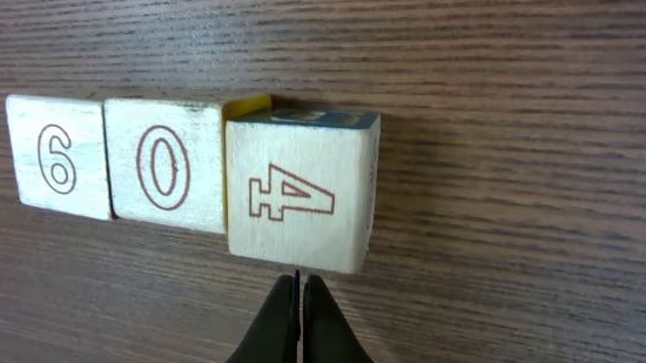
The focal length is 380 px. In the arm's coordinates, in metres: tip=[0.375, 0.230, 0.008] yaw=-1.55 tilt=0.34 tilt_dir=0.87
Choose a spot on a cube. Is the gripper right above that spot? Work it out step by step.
Cube: at (58, 138)
Spot straight below the gripper: (317, 258)
Error right in the picture ≈ -0.058 m
Error up in the picture ≈ 0.038 m
Picture right, in the arm's axes = (cos(yaw), sin(yaw)) = (cos(-1.55), sin(-1.55)) = (0.021, -1.000)
Picture up, in the arm's axes = (-sin(yaw), cos(yaw)) = (1.000, 0.021)
Move = error right * picture right + error up * picture up = -0.058 * (0.021, -1.000) + 0.038 * (1.000, 0.021) = (0.037, 0.059) m
Goal = tip + move = (0.375, 0.230) + (0.037, 0.059) = (0.412, 0.289) m
Distance to move = sqrt(0.037^2 + 0.059^2) = 0.070 m
Lined up (within 0.02 m)? 0.070 >= 0.02, so no
